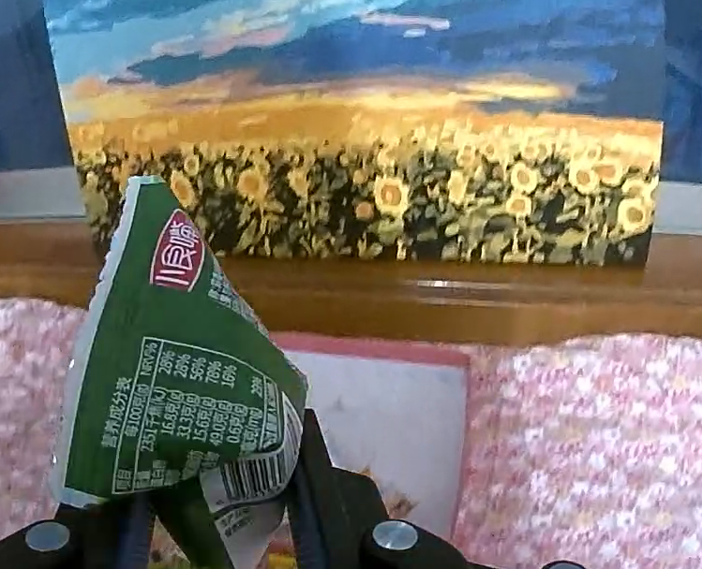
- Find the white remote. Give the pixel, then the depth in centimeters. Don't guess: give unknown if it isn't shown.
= unknown
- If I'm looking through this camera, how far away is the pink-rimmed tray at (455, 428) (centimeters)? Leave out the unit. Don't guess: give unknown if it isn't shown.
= 41.7
